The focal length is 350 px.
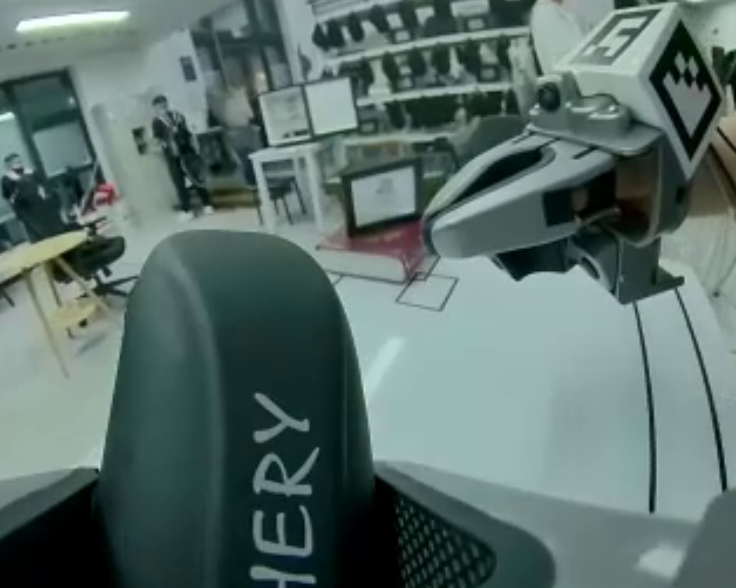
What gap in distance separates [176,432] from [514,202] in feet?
0.59

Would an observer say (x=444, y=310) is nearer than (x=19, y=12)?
Yes

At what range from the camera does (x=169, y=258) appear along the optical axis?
8.8cm

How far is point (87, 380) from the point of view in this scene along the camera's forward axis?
147.5 cm

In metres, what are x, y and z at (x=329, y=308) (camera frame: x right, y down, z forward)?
(-0.011, 0.004, 0.102)

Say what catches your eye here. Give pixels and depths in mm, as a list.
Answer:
- case (237, 509): 67 mm

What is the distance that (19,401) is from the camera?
1281mm

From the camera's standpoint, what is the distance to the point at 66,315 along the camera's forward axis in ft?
5.26

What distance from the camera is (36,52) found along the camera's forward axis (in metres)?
2.64

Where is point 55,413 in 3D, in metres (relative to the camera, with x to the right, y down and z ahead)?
(-1.507, 0.642, 1.253)

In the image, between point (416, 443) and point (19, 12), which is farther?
point (19, 12)

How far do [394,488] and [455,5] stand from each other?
136.57 inches

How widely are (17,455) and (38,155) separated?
14.294 feet

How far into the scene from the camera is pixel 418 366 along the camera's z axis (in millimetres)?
407

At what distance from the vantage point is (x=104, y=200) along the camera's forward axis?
398.0 centimetres

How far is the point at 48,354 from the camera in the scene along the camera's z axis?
5.430ft

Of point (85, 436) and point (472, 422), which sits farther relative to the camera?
point (85, 436)

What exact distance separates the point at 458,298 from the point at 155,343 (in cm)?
47.6
